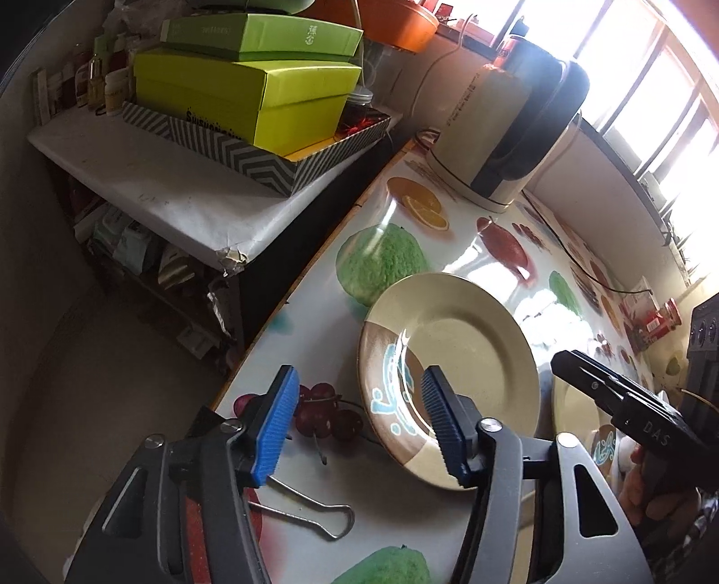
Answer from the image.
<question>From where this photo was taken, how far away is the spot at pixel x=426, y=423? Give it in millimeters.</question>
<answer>142 mm or so.</answer>
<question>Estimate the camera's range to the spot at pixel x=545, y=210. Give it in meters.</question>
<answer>0.455 m, roughly.</answer>
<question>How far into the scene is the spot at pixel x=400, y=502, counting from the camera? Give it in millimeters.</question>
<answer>122 mm, roughly.</answer>
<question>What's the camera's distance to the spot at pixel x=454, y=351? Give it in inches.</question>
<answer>The spot at pixel x=454, y=351 sits about 6.9 in away.</answer>
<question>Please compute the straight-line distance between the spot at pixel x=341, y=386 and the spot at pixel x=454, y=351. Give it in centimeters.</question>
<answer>About 8.1 cm, straight-line.</answer>
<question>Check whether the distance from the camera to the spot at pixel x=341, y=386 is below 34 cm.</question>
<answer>Yep</answer>
